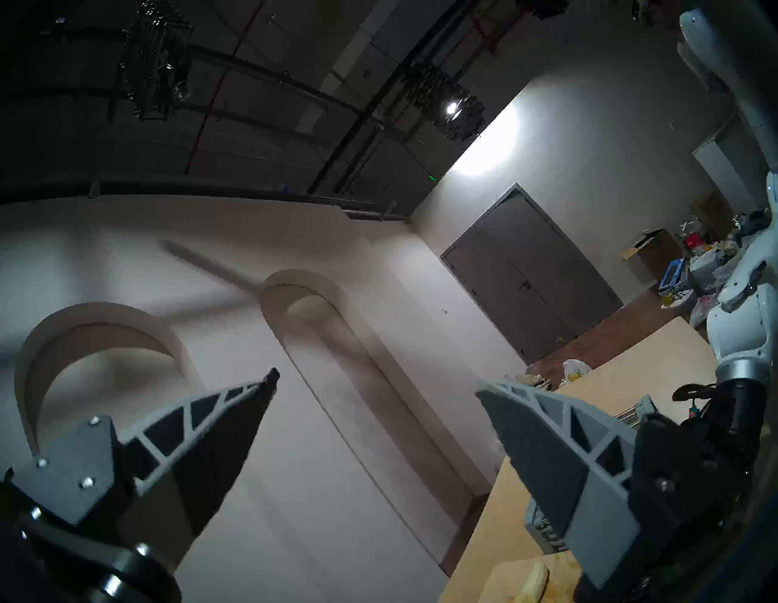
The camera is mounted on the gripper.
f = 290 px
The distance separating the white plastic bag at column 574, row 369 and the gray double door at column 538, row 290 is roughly 244.7 cm.
